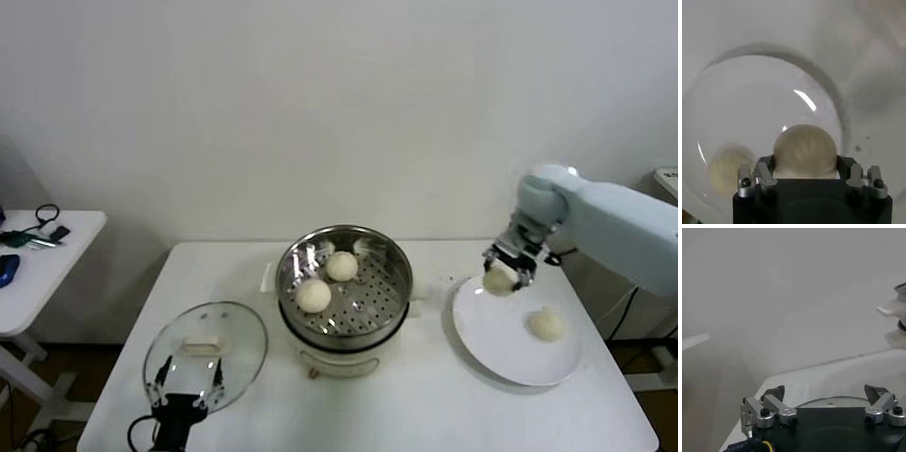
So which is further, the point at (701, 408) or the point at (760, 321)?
point at (701, 408)
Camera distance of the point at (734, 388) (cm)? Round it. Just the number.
79
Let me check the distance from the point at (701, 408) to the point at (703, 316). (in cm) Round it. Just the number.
38
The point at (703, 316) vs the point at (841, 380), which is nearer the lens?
point at (841, 380)
